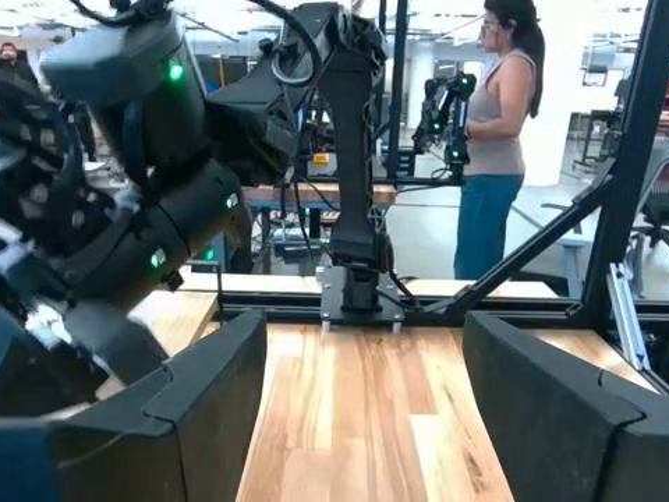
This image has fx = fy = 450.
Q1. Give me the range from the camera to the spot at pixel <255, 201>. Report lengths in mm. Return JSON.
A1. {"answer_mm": 1690}

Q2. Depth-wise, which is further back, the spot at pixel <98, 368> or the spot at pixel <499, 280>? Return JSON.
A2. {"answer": "spot at pixel <499, 280>"}

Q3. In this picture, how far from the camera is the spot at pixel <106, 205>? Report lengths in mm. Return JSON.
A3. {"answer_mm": 242}

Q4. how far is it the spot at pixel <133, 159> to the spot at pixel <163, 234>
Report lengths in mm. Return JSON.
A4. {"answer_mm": 42}

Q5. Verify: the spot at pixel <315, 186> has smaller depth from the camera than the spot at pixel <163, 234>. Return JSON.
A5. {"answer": false}

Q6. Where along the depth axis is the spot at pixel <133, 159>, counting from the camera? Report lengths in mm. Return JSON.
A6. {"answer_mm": 228}

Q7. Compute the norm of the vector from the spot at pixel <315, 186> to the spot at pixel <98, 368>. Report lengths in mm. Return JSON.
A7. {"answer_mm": 1539}

